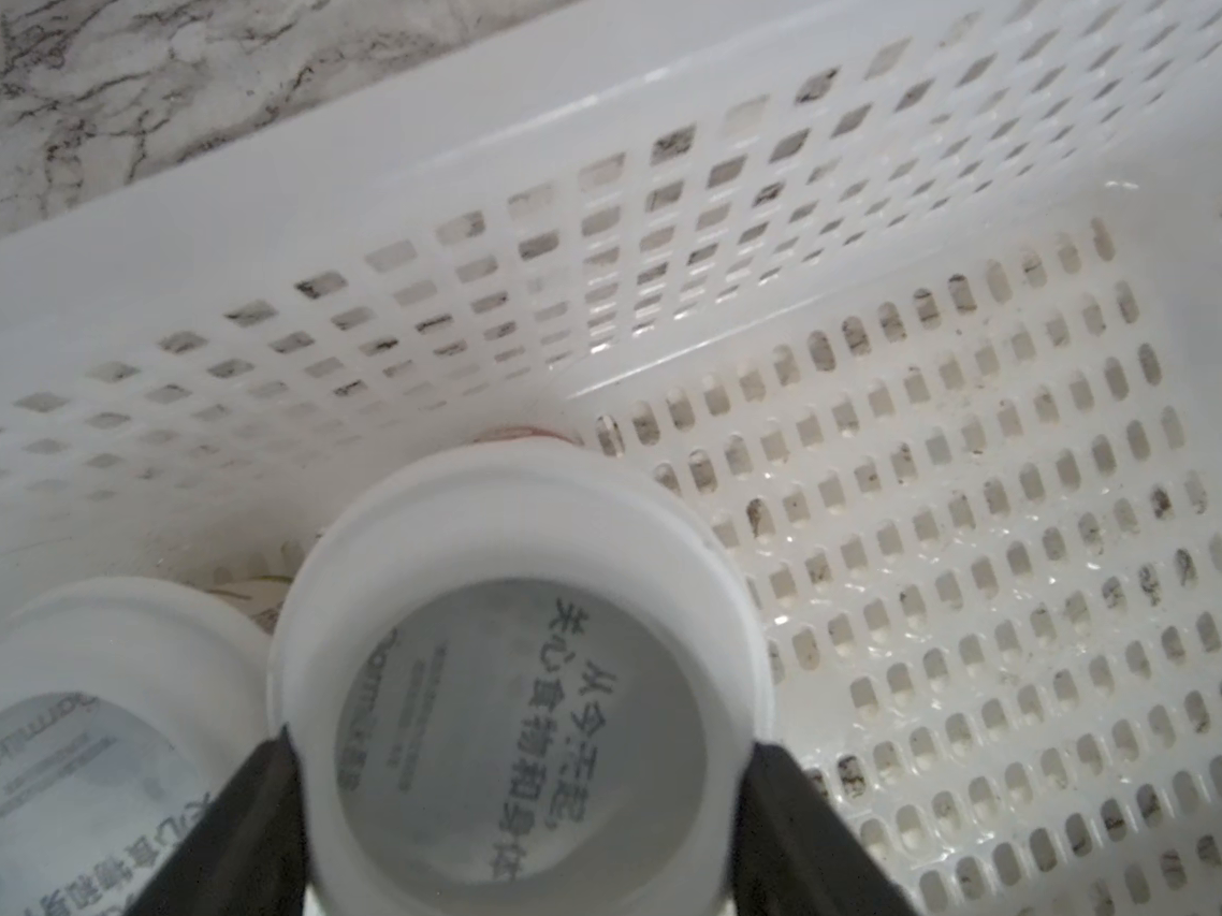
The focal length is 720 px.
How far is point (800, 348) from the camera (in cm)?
18.2
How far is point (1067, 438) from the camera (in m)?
0.182
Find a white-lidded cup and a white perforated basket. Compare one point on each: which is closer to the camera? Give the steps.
White-lidded cup: at (514, 832), depth ≈ 8.9 cm
White perforated basket: at (993, 224), depth ≈ 17.8 cm
Compare the depths: 8.9 < 17.8
Closer to the camera: white-lidded cup
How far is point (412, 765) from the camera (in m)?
0.089
